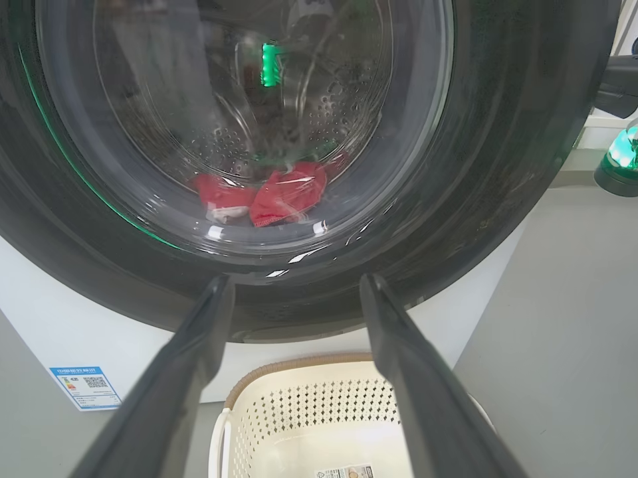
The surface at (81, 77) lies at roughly 23.0 centimeters from the camera.
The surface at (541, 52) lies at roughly 21.3 centimeters from the camera.
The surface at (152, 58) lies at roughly 25.2 centimeters from the camera.
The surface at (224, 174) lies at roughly 33.3 centimeters from the camera.
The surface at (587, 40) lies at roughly 20.5 centimeters from the camera.
